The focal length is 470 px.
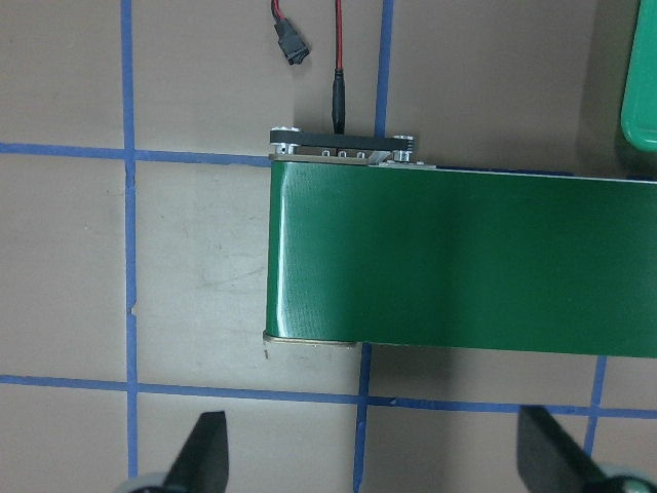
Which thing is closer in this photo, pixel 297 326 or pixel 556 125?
pixel 297 326

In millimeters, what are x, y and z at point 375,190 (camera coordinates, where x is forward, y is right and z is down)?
(389, 35, -45)

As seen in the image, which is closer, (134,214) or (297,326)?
(297,326)

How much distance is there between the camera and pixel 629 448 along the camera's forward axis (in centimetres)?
50.2

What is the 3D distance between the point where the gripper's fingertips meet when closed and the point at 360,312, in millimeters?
243

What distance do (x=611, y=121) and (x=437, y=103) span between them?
0.166 meters

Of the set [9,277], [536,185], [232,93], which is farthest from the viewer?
[9,277]

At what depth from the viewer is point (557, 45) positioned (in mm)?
439

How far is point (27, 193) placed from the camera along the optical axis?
464 mm

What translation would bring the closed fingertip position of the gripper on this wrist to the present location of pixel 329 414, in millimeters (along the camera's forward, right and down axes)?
(338, -16, 119)

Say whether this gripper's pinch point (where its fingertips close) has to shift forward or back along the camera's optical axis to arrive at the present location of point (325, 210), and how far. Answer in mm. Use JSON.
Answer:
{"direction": "forward", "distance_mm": 232}

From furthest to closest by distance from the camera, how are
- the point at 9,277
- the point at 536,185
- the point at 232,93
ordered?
the point at 9,277 → the point at 232,93 → the point at 536,185

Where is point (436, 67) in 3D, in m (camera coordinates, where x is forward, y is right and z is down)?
(0.443, 0.097, -0.166)

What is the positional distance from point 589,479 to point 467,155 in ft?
1.246

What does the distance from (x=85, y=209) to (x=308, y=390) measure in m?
0.288

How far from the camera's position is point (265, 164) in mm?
458

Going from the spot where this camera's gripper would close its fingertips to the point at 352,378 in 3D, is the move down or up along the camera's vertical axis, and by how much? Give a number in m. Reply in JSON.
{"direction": "down", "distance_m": 0.079}

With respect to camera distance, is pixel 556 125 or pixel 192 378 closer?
pixel 556 125

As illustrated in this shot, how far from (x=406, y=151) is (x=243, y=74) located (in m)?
0.170

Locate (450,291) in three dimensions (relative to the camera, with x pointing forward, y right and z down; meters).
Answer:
(0.402, 0.099, 0.039)

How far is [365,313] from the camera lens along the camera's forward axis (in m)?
0.404

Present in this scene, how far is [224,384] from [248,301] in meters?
0.094

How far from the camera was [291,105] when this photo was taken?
1.473 ft

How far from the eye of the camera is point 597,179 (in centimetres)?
39.0

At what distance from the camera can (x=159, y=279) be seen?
0.477m

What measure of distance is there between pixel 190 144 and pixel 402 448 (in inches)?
14.97

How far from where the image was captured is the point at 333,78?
44.5cm
